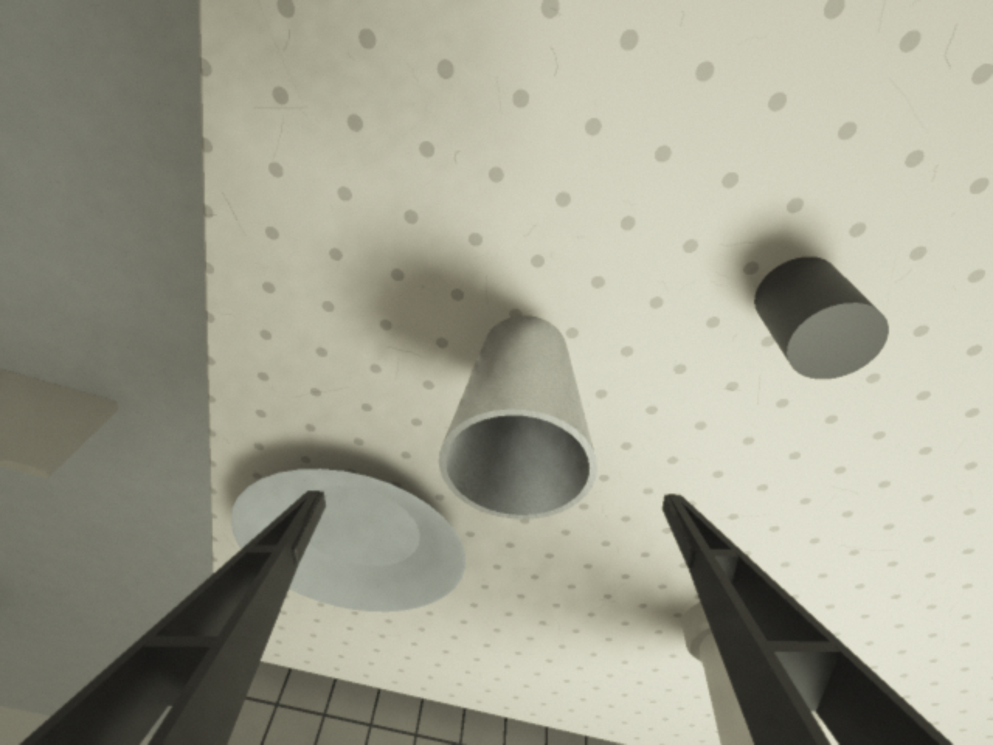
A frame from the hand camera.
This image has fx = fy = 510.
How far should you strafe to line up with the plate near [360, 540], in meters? It comes to 0.105 m to the left.
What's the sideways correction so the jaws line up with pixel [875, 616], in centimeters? Estimate: 30.1 cm to the right.
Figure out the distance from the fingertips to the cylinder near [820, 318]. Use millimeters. Estimated at 158 mm.
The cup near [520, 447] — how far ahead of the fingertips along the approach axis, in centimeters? That'd be 10.6 cm.
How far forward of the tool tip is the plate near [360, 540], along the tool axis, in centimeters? Approximately 19.2 cm.
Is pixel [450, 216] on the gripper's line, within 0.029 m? no
